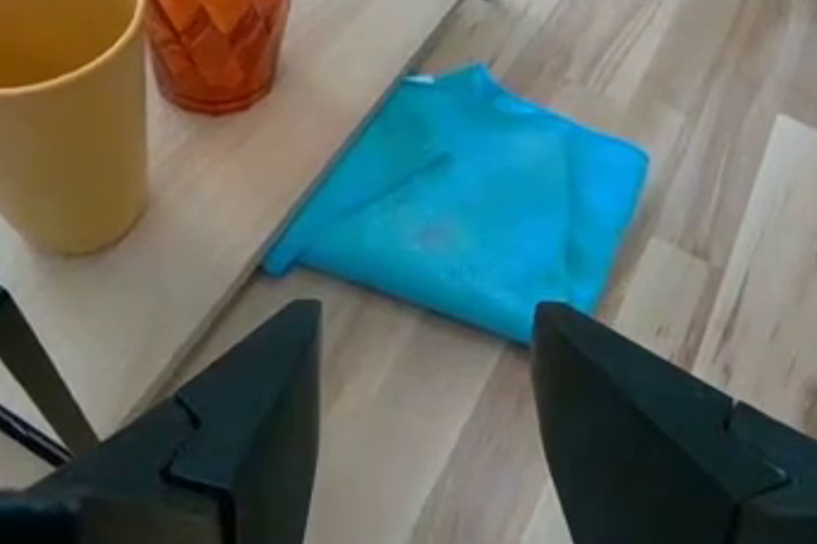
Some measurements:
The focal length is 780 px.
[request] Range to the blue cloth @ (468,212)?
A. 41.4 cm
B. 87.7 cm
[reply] A
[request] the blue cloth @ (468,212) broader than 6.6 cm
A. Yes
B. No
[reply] A
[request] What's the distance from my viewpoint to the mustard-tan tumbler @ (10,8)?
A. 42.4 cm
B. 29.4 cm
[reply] B
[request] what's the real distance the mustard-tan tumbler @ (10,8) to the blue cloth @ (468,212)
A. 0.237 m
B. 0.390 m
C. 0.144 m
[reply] A
